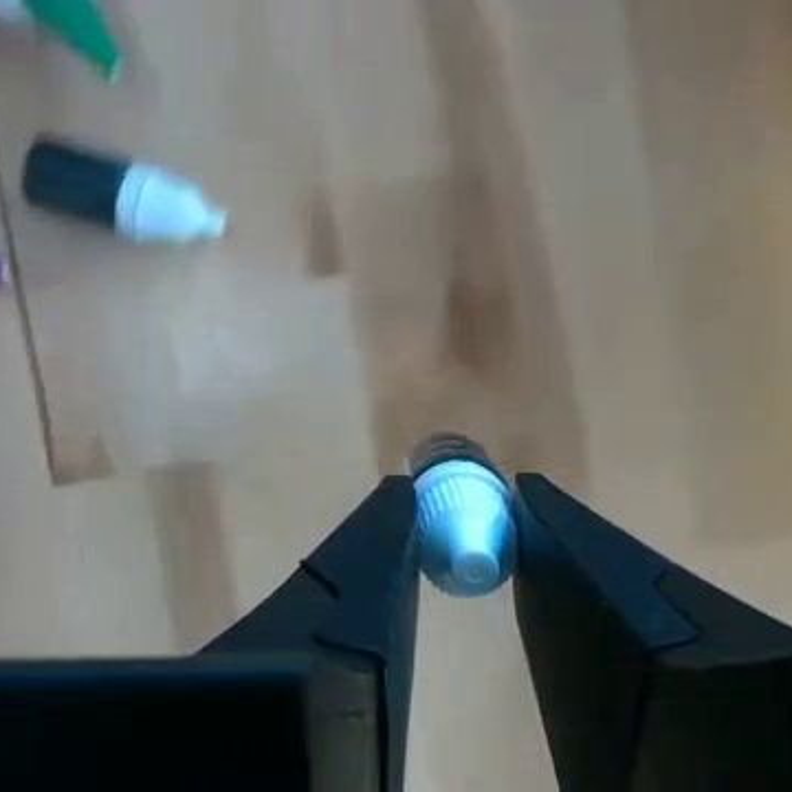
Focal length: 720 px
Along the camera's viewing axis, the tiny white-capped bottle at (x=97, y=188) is 172 mm out.
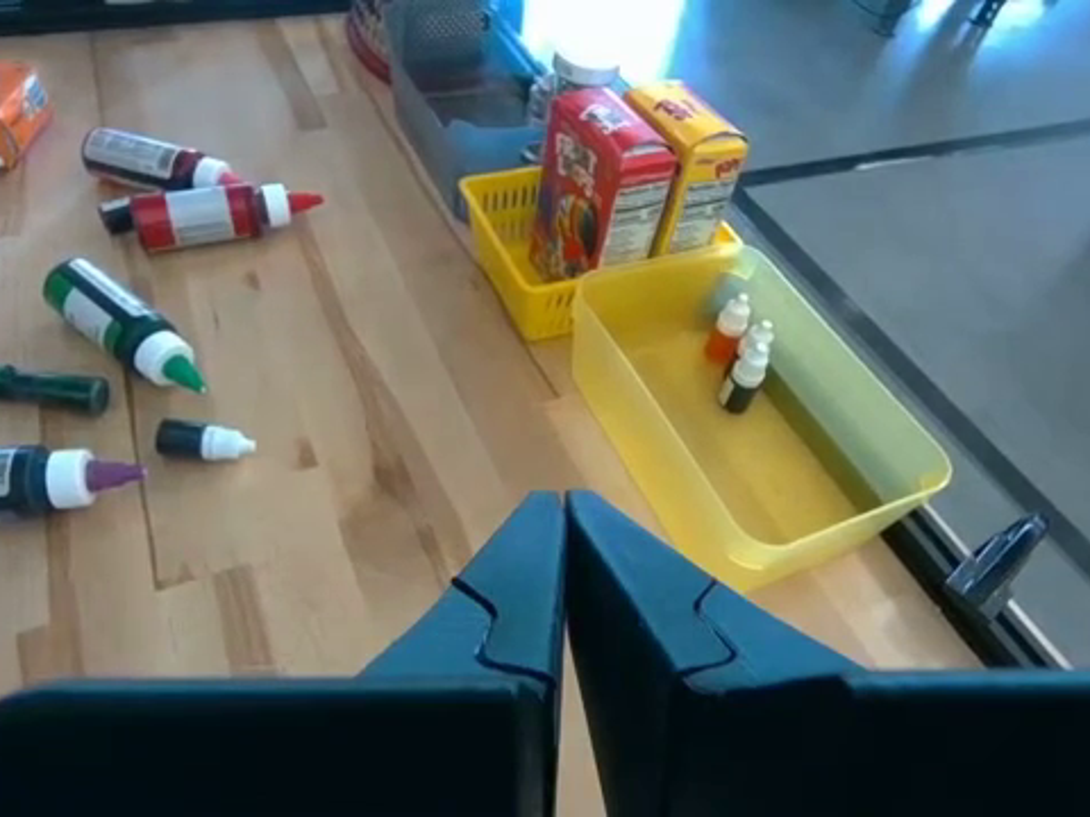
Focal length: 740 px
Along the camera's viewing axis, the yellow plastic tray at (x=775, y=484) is 411 mm out.
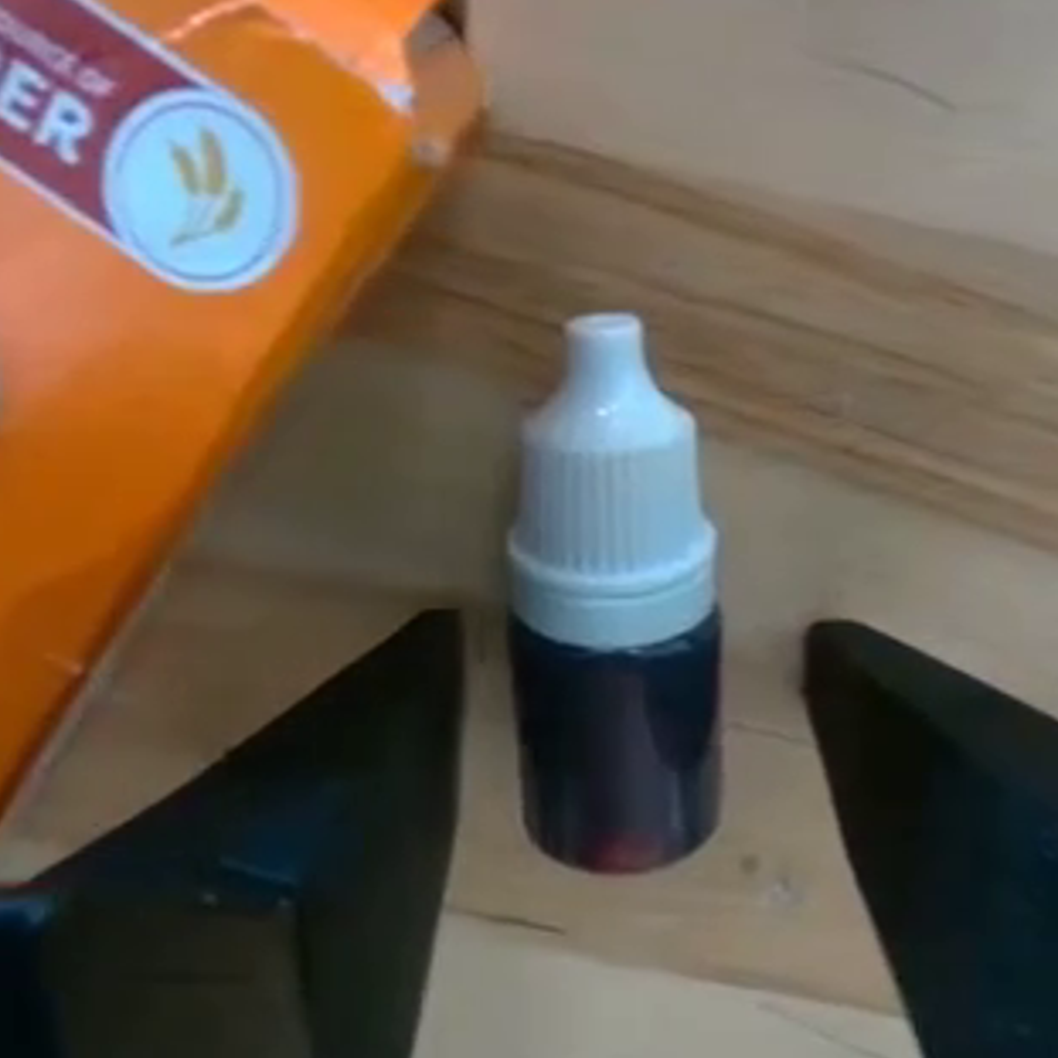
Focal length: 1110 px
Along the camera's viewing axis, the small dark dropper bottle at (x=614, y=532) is 84 mm out.
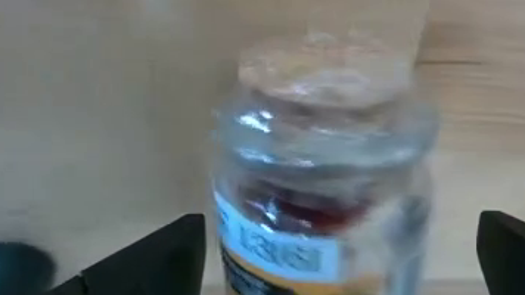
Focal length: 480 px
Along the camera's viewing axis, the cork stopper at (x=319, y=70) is 101 mm out.
